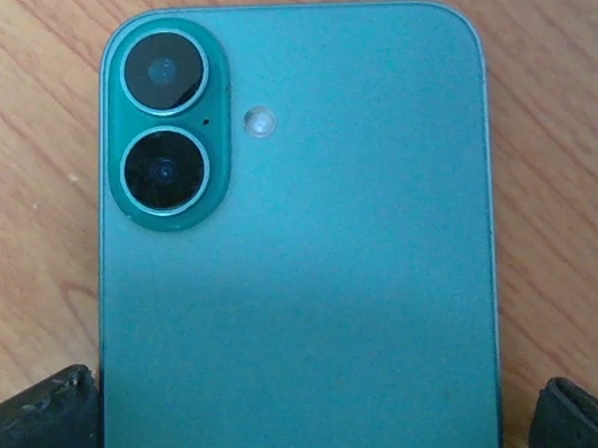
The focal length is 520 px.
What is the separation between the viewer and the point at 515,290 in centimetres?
9.8

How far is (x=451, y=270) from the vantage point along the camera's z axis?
3.57 inches

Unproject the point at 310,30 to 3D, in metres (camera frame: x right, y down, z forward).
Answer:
(0.002, -0.035, 0.094)

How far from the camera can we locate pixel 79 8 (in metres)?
0.10

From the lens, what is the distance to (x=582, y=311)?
97mm

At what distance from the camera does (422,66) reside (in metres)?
0.09

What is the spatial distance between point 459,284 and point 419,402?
2.1 centimetres

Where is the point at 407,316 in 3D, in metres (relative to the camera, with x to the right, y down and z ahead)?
(0.019, 0.016, 0.090)

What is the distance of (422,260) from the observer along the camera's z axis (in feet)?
0.30

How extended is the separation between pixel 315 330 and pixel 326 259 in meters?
0.01

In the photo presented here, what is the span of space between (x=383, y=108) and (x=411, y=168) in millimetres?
12

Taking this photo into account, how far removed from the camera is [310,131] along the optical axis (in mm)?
93

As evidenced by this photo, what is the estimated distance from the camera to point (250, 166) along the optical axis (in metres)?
0.09

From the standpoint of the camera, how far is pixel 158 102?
9.1cm

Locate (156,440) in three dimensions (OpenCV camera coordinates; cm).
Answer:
(-2.4, 3.7, 9.1)

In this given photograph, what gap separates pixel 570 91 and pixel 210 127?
6.9 centimetres

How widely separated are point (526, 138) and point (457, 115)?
0.02 metres
